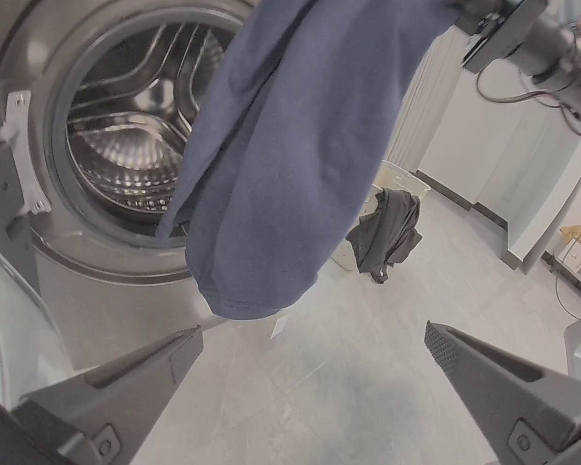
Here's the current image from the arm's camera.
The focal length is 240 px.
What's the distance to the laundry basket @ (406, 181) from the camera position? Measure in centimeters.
Around 93.0 cm.
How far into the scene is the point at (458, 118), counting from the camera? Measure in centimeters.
Roughly 176.9 cm from the viewpoint.
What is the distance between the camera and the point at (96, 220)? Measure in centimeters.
Somewhere near 24.7 cm.
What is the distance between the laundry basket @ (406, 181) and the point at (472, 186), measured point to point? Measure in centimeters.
They're about 158.9 cm apart.
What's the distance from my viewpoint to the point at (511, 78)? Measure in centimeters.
128.7 cm or so.
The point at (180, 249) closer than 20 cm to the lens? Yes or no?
No.
